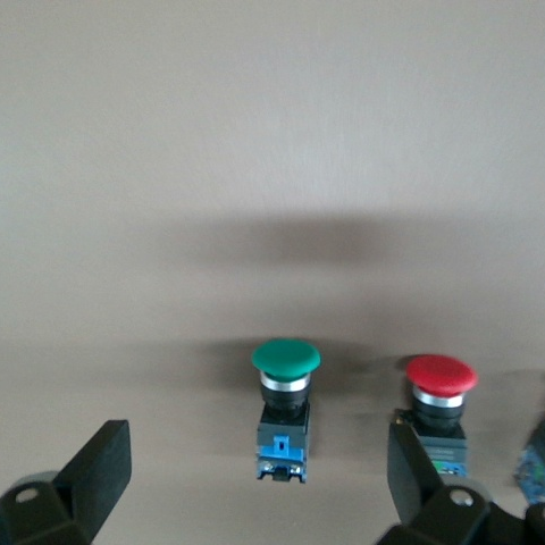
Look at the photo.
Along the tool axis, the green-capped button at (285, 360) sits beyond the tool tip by 8.6 centimetres.
